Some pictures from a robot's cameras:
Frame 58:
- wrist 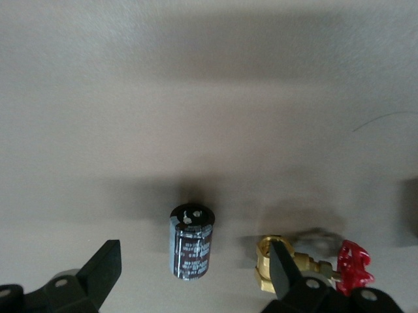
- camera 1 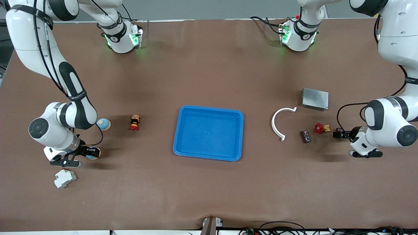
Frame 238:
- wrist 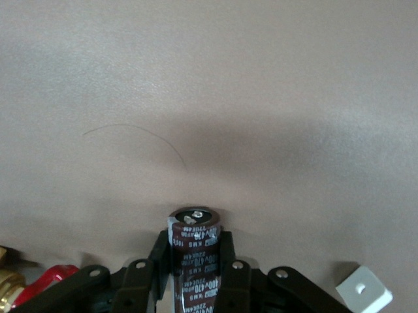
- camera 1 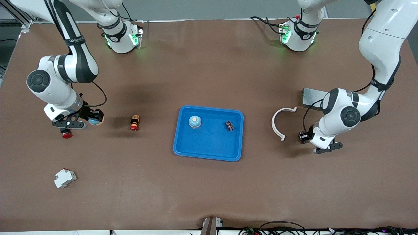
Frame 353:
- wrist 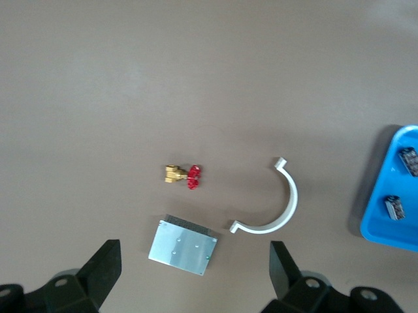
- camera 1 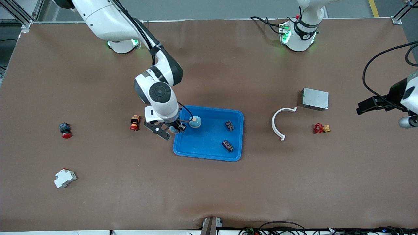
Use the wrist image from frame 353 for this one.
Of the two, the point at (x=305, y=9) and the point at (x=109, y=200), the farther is the point at (x=109, y=200).
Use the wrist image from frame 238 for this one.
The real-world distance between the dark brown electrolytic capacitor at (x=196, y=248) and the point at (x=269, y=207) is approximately 5.4 cm.
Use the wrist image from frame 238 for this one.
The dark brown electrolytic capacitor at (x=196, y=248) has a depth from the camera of 13.6 cm.
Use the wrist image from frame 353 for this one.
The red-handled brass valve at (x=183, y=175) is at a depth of 53.6 cm.
